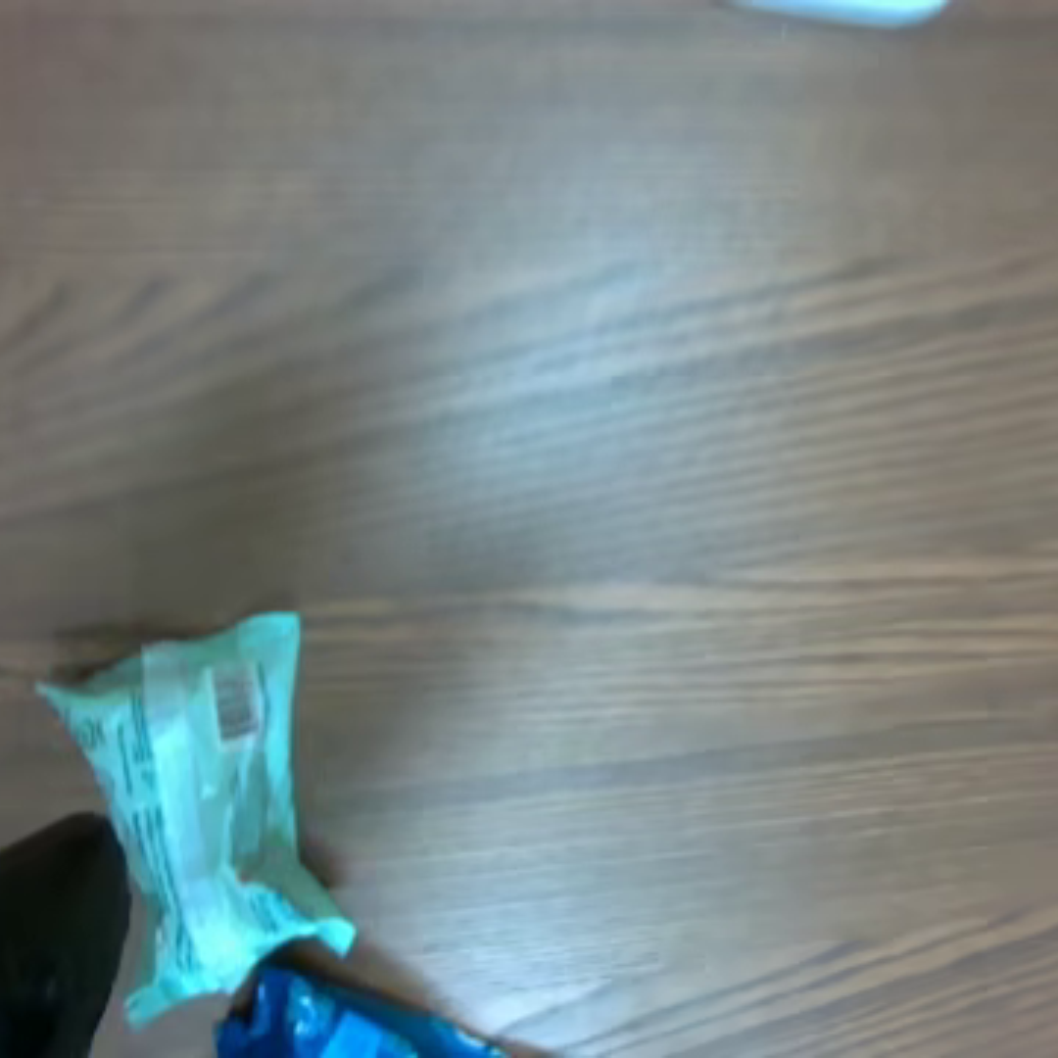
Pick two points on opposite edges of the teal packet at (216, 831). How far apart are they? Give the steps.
Physical span ≈ 11.6 cm
Opposite edges: (165, 643), (252, 964)
Span in the image = √((252 − 165)² + (964 − 643)²) = 333 px
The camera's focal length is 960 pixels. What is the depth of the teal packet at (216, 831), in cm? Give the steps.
Depth = focal length × physical span / span in the image = 960 × 11.6 / 333 = 33.4 cm
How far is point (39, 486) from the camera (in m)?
0.33
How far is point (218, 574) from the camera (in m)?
0.34
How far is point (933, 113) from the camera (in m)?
0.38
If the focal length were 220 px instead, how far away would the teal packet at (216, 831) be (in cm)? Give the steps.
Depth = focal length × physical span / span in the image = 220 × 11.6 / 333 = 7.7 cm
